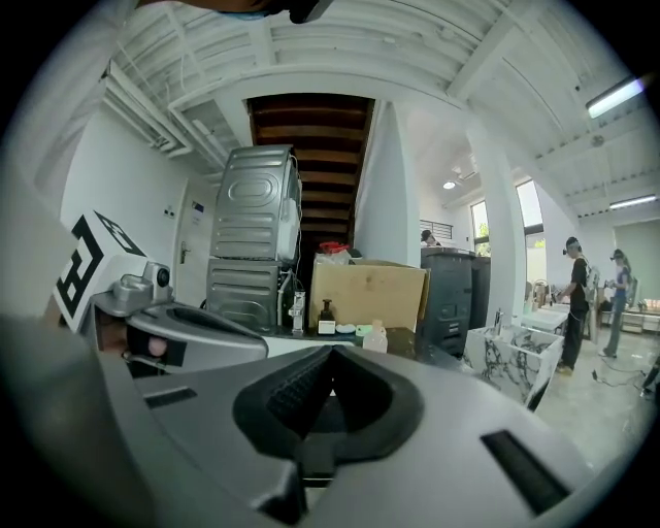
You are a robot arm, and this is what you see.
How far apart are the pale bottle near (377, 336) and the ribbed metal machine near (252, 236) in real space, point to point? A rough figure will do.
Around 87 centimetres, point to point.
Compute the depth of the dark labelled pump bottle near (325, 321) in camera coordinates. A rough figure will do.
I'd say 58 centimetres.
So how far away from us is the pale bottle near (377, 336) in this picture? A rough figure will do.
Close to 44 centimetres.
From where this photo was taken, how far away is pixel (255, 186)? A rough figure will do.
I'd say 89 centimetres.
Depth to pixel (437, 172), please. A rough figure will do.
204 centimetres from the camera.
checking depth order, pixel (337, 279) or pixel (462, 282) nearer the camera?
That would be pixel (337, 279).
